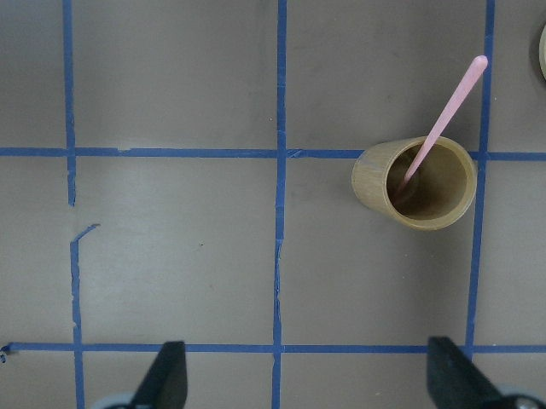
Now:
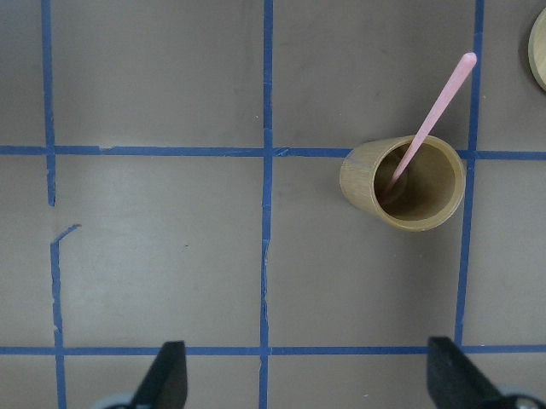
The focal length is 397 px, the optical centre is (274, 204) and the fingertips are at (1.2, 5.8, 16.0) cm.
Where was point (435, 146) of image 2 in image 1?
[447, 147]
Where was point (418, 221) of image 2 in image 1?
[430, 221]
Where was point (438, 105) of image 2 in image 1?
[449, 107]
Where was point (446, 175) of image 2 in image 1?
[458, 175]
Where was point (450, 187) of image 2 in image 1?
[462, 187]
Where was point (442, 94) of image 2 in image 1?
[453, 96]
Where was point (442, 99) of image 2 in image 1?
[454, 101]
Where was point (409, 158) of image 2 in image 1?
[420, 159]
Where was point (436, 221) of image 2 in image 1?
[447, 220]
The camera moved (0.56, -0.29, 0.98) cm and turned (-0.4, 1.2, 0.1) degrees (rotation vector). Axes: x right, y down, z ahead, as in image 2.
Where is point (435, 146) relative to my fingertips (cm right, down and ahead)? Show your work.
In image 1: (447, 147)
Lens distortion: small
Corrected for the turn = (447, 147) rotated by (0.4, -1.2, -0.1) degrees = (437, 144)
Shift in x = 437 - 435 = 2 px, too small to triangulate
Depth by eye ≈ 33.6 cm
Right of the camera = (x - centre x) * depth / focal length = (435 - 274) * 33.6 / 397 = 13.6 cm
Down from the camera = (y - centre y) * depth / focal length = (146 - 204) * 33.6 / 397 = -4.9 cm
Offset = (right, down, depth) - fingertips = (13.6, -4.9, 33.6) - (1.2, 5.8, 16.0) = (12.4, -10.7, 17.6) cm
Between the fingers? no
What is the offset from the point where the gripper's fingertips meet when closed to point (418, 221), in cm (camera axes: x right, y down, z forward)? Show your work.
In image 1: (430, 221)
Lens distortion: small
Corrected for the turn = (430, 221) rotated by (0.4, -1.2, -0.1) degrees = (420, 218)
Shift in y = 218 - 221 = -3 px, too small to triangulate
Depth by eye ≈ 34.8 cm
Right of the camera = (x - centre x) * depth / focal length = (418 - 274) * 34.8 / 397 = 12.6 cm
Down from the camera = (y - centre y) * depth / focal length = (221 - 204) * 34.8 / 397 = 1.5 cm
Offset = (right, down, depth) - fingertips = (12.6, 1.5, 34.8) - (1.2, 5.8, 16.0) = (11.4, -4.3, 18.8) cm
Between the fingers? no
